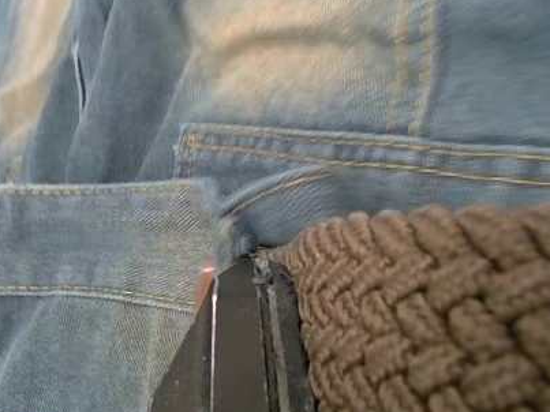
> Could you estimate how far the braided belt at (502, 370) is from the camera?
5.5 centimeters or so.
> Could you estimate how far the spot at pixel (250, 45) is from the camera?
17.1 centimeters or so.
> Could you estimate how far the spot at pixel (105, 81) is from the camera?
19.7 centimeters or so.
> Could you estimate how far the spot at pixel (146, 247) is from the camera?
14.7 centimeters or so.
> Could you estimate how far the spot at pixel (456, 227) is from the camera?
6.4 centimeters or so.
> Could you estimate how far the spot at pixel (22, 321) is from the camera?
16.4 centimeters or so.
